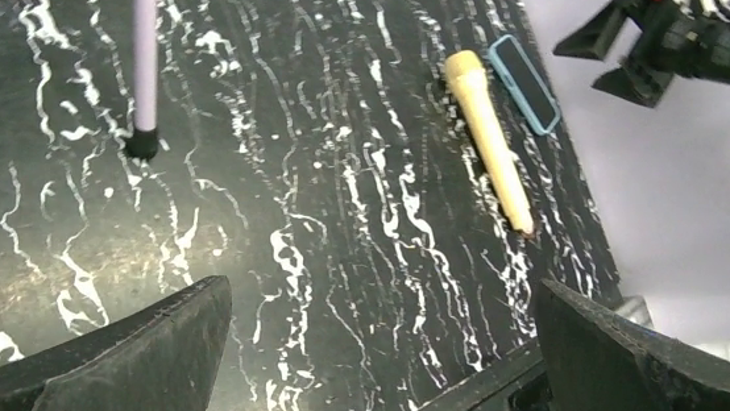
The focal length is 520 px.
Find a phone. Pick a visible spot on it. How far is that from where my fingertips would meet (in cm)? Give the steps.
Where the fingertips would meet: at (381, 290), depth ≈ 14.9 cm
Phone: at (523, 82), depth ≈ 77.1 cm
Ahead = object depth − fingertip depth = 77.1 − 14.9 = 62.2 cm
Right of the fingertips ≈ 20.5 cm
Down from the fingertips ≈ -23.5 cm
Straight-line distance = √(ahead² + right² + down²) = √(62.2² + 20.5² + (-23.5)²) = 69.6 cm
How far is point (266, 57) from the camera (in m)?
0.49
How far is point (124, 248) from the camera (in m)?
0.37
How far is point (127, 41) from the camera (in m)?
0.41
